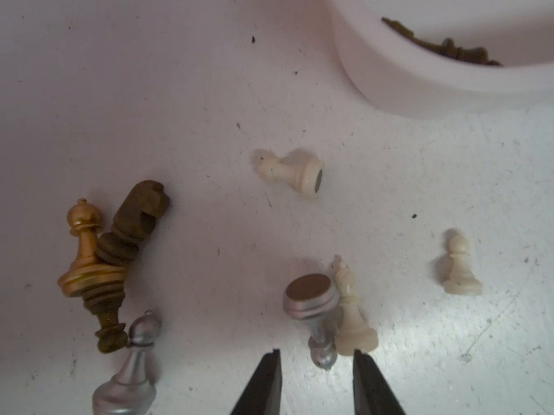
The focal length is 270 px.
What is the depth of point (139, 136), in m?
0.135
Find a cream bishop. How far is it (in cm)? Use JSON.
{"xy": [351, 313], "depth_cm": 13.1}
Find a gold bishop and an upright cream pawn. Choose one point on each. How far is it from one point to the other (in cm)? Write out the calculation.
Gold bishop: pixel (81, 245), depth ≈ 12.6 cm
Upright cream pawn: pixel (460, 266), depth ≈ 12.4 cm
Gap in the image plane ≈ 17.4 cm
Depth gap = 12.6 - 12.4 = 0.2 cm
Straight-line distance = √(gap in the image plane² + depth gap²) = √(17.4² + 0.2²) = 17.4 cm
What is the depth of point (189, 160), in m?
0.134
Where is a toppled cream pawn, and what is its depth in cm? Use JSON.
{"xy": [289, 171], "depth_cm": 12.3}
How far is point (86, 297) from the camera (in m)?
0.121
